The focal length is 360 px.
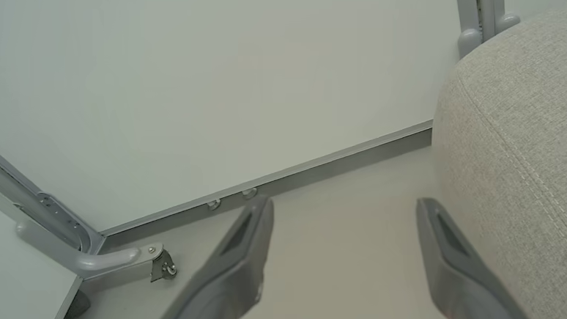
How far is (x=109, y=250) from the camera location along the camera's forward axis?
1.060m

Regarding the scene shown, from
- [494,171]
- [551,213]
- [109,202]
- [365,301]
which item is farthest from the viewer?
[109,202]

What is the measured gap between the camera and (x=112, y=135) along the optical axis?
83.4cm

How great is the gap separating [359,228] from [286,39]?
1.286 feet

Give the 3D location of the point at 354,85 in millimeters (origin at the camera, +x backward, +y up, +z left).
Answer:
(-726, 149, -140)

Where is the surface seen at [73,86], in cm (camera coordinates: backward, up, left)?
(-77.0, 14.0, 41.0)

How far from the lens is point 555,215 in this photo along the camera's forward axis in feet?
0.667

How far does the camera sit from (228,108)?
776mm

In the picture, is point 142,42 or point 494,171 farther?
point 142,42

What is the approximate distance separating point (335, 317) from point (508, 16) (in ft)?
2.028

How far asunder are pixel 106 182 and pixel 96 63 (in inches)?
12.07

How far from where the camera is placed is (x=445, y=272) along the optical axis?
7.4 cm

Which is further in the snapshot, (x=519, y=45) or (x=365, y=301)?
(x=365, y=301)

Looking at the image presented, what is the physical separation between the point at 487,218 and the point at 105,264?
0.866m

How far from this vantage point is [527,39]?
12.89 inches

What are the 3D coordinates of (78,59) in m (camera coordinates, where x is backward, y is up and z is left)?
(-0.735, 0.185, 0.381)

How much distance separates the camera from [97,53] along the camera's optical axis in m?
0.725

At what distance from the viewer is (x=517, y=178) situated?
0.246 metres

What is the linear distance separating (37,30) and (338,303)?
725 millimetres

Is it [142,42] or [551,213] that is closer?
[551,213]

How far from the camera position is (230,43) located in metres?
0.697

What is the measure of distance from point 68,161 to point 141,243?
0.300 metres

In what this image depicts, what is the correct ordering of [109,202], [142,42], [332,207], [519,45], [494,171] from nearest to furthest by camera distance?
[494,171] < [519,45] < [142,42] < [332,207] < [109,202]
